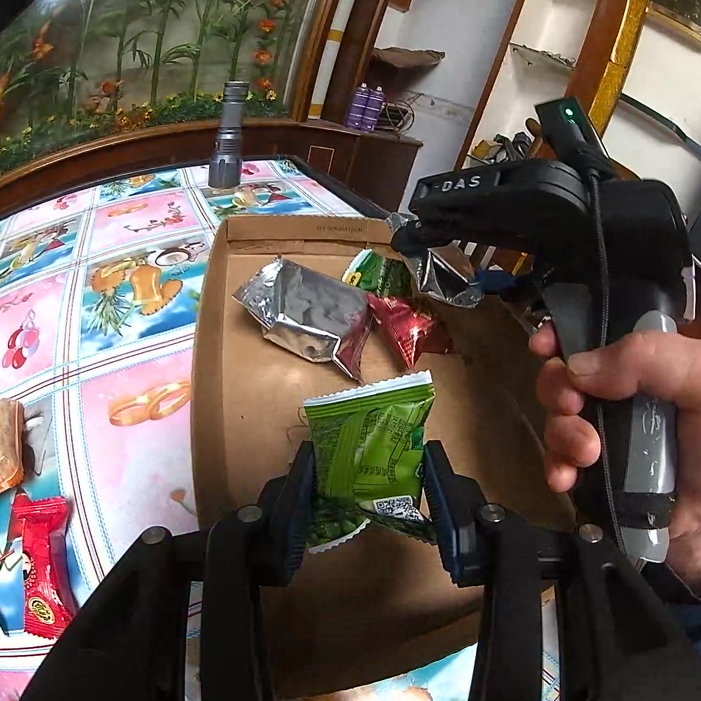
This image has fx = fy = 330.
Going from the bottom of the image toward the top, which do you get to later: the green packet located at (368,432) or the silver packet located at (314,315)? the silver packet
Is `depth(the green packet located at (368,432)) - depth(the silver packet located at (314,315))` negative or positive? negative
